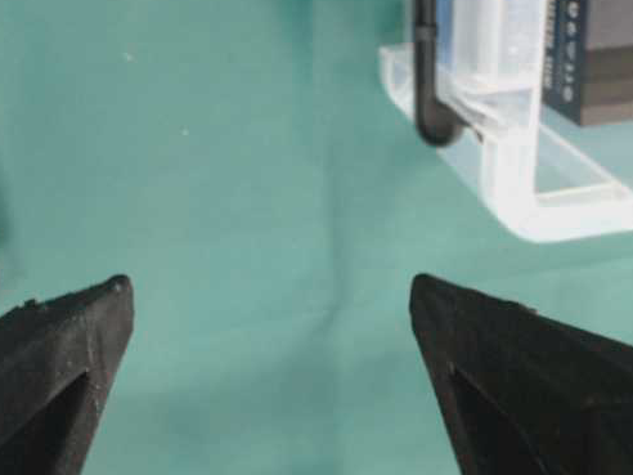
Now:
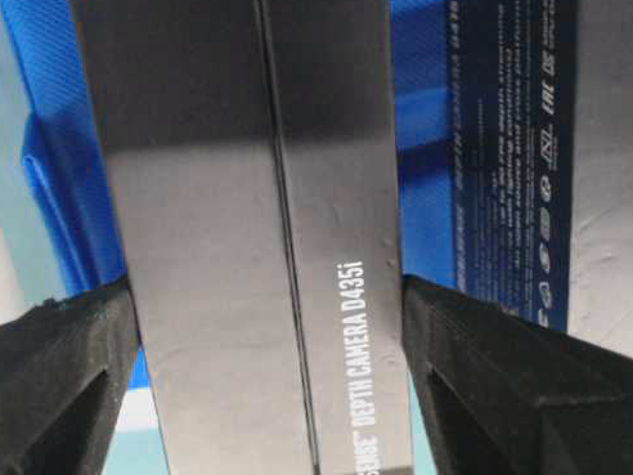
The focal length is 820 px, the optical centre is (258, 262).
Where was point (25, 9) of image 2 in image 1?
out of view
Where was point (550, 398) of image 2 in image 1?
on the gripper
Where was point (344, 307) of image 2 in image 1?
out of view
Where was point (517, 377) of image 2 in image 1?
on the gripper
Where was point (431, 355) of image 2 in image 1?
on the gripper
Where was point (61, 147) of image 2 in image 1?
out of view
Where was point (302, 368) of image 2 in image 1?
out of view
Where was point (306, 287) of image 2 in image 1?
out of view
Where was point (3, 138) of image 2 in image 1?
out of view
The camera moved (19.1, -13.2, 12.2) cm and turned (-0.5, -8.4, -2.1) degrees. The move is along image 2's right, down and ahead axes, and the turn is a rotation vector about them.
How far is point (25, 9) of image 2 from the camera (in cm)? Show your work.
Same point in image 1: out of view, so can't triangulate
Estimated depth ≈ 19.6 cm
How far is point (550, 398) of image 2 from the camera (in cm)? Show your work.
Same point in image 1: it moves with the camera, so can't triangulate
Estimated depth ≈ 9.4 cm
